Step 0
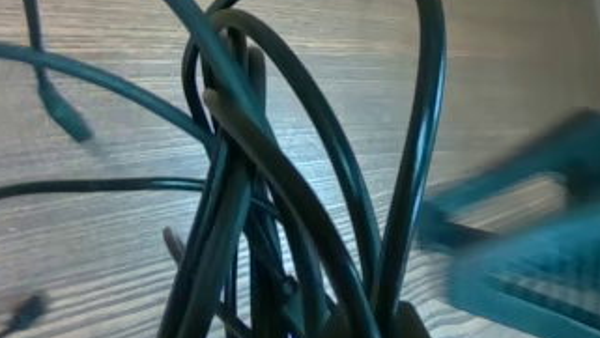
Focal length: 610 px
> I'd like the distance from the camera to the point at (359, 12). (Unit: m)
The distance from the camera to the point at (359, 12) is 0.52 meters.
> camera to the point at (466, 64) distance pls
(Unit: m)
The point at (466, 64) has a depth from the camera of 0.62 meters.
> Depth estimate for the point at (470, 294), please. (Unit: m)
The distance between the lens and the point at (470, 294) is 0.17 meters.
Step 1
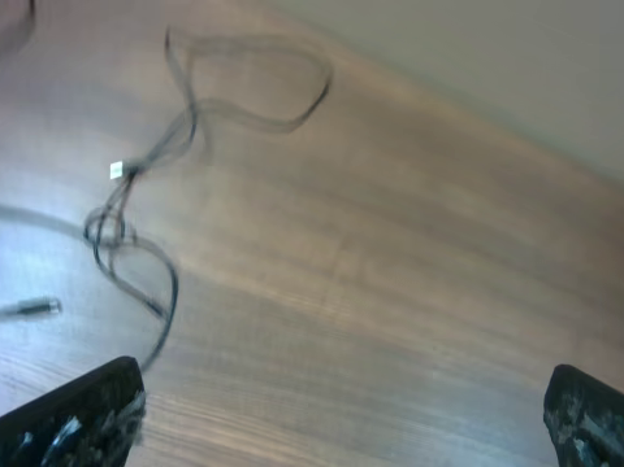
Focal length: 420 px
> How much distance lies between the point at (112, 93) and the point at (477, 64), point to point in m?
The estimated distance from the point at (477, 64) to the point at (112, 93) is 0.47 meters.
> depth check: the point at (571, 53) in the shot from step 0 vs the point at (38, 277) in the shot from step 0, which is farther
Between the point at (38, 277) in the shot from step 0 and the point at (571, 53) in the shot from step 0, the one that lies farther from the camera is the point at (571, 53) in the shot from step 0.
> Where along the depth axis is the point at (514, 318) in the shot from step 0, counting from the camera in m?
The camera sees the point at (514, 318) in the shot from step 0 at a depth of 0.17 meters.
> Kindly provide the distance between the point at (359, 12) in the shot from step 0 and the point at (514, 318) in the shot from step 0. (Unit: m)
The point at (514, 318) in the shot from step 0 lies at a distance from the point at (359, 12) in the shot from step 0 of about 0.39 meters.
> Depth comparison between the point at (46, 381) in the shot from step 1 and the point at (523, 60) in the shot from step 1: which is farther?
Of the point at (46, 381) in the shot from step 1 and the point at (523, 60) in the shot from step 1, the one with the larger depth is the point at (523, 60) in the shot from step 1.
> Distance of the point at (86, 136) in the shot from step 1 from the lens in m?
From where the picture was taken, the point at (86, 136) in the shot from step 1 is about 0.48 meters away.
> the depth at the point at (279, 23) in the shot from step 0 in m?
The depth at the point at (279, 23) in the shot from step 0 is 0.45 meters.
